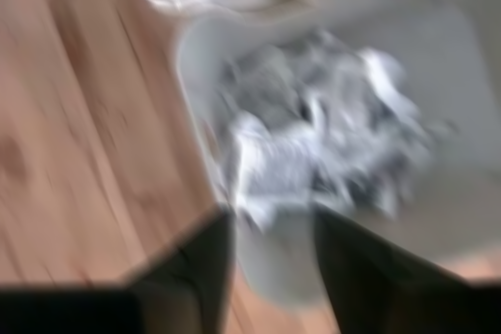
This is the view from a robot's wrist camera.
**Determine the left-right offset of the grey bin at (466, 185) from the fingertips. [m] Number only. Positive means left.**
-0.136

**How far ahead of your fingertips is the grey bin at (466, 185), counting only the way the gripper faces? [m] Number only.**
0.087

